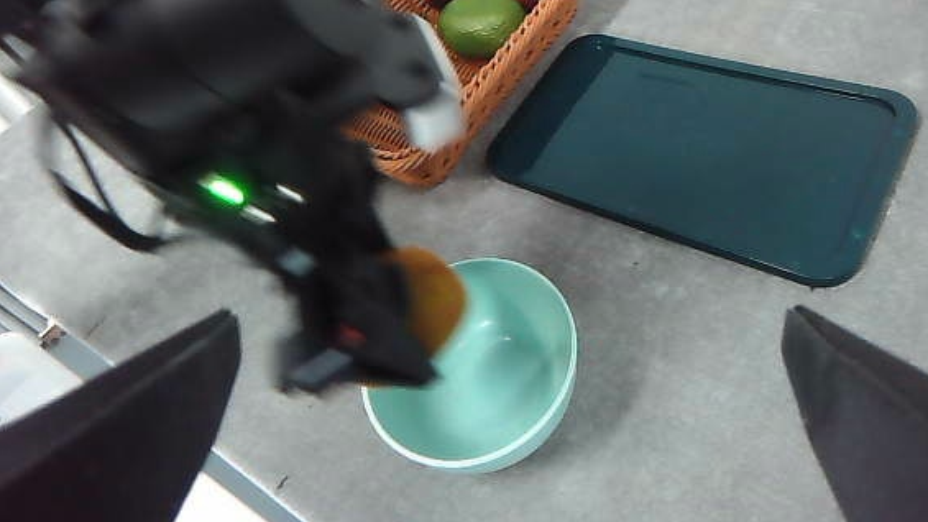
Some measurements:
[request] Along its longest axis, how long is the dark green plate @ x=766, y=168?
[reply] 0.269m
